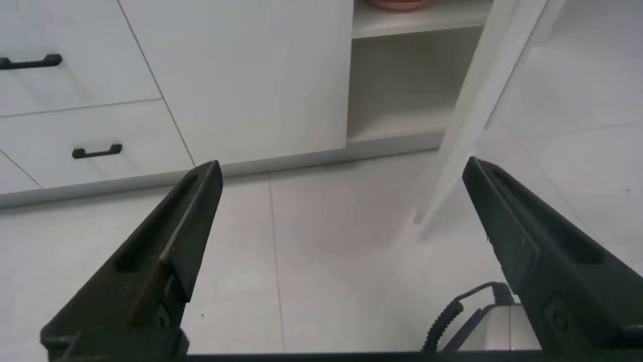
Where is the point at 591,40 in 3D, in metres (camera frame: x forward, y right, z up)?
(1.276, 1.084, 0.569)

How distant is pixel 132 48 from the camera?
23.12 inches

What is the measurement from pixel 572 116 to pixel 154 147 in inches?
50.51

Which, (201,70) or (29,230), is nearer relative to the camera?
(201,70)

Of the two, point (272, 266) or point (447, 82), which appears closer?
point (272, 266)

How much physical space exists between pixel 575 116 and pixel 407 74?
1.980ft

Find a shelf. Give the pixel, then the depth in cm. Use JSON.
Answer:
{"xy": [412, 20], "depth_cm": 65.2}

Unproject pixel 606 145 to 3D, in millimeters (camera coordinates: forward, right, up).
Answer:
(1006, 902, 123)

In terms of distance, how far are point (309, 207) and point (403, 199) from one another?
0.847ft

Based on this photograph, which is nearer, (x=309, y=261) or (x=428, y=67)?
(x=309, y=261)

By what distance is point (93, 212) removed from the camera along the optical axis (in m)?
0.886

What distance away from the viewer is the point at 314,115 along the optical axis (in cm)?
78.9

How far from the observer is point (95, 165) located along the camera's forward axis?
78.1 centimetres

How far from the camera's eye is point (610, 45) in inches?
49.59

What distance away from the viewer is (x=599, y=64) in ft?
4.020

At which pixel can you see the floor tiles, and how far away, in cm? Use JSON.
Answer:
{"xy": [332, 262], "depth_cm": 79.0}

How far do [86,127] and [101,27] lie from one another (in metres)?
0.240

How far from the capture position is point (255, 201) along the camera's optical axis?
90.4 cm

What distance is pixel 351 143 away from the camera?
88.8 cm
